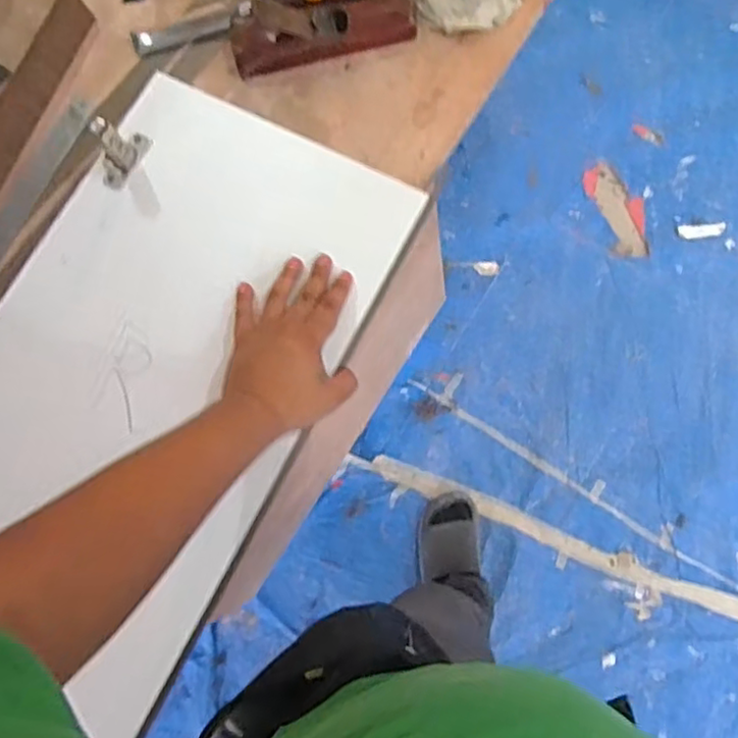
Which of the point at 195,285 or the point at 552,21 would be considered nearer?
the point at 195,285

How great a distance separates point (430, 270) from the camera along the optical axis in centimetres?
101.6

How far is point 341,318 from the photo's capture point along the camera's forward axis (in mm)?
601

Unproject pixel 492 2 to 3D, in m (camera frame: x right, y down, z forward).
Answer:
(0.134, -0.395, 0.669)

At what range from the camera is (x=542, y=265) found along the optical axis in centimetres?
137.7

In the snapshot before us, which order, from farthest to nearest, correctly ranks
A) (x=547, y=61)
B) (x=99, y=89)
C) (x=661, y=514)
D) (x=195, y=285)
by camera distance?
(x=547, y=61), (x=661, y=514), (x=99, y=89), (x=195, y=285)

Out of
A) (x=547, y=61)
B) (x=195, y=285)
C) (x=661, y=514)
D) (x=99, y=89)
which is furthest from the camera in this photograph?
(x=547, y=61)

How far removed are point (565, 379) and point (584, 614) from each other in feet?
1.484

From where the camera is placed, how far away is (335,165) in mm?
652

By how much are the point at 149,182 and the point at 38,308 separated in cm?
15.7

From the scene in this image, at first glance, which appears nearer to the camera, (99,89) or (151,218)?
(151,218)

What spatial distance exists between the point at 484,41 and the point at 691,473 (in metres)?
0.962

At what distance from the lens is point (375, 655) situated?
1.793 ft

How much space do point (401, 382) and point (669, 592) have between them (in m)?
0.660

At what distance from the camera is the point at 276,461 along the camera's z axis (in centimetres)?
60.1

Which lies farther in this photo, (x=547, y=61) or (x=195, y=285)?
(x=547, y=61)

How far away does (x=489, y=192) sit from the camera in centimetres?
142.3

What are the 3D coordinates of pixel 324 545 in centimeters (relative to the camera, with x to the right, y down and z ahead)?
(-7.9, 34.7, 135.3)

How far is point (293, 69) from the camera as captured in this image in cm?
69.9

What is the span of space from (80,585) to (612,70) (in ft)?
4.977

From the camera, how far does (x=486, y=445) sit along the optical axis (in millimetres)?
1337

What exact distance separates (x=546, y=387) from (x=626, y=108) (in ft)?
2.230

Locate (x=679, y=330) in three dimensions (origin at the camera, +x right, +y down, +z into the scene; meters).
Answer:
(0.663, -0.082, 1.324)
